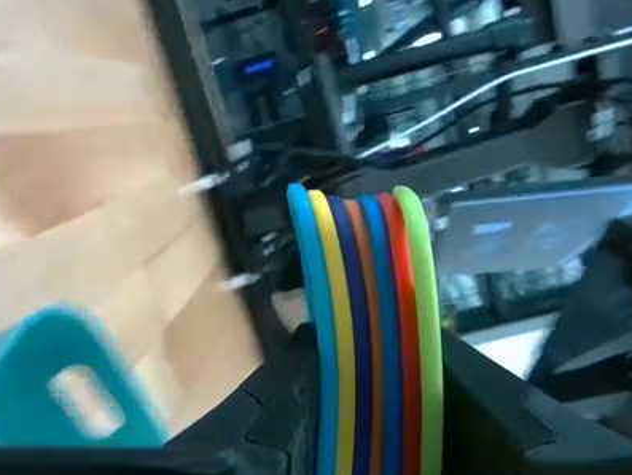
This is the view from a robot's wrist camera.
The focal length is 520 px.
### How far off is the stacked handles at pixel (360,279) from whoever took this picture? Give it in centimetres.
8.6

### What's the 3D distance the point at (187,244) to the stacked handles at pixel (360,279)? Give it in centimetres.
38.2

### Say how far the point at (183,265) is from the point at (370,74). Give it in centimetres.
74.6

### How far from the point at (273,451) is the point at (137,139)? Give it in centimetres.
38.4

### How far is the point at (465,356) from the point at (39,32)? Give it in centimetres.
31.5

